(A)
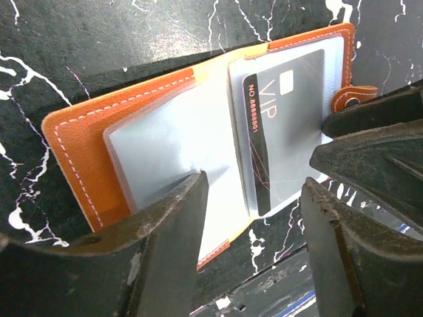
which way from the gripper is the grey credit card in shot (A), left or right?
Right.
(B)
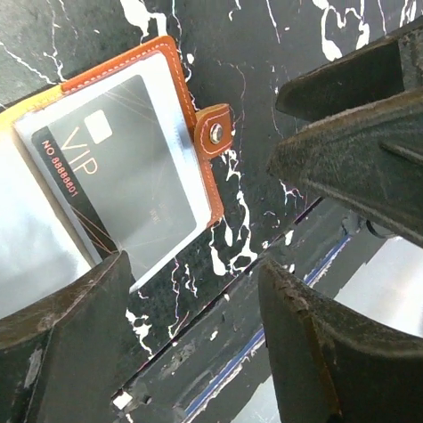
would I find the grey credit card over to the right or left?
Left.
